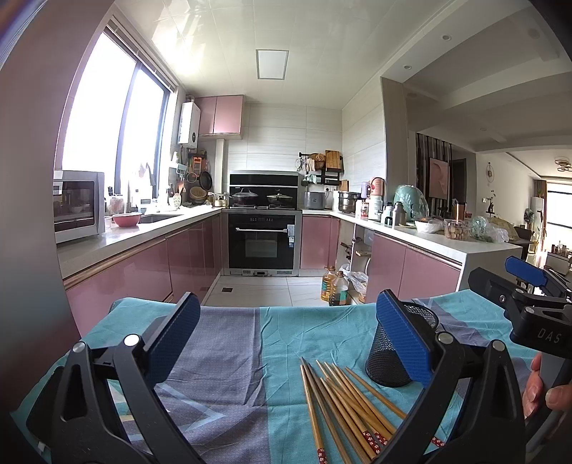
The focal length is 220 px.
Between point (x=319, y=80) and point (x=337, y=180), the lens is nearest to point (x=319, y=80).
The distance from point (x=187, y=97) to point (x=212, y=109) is 0.4 m.
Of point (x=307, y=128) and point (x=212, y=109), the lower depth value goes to point (x=212, y=109).
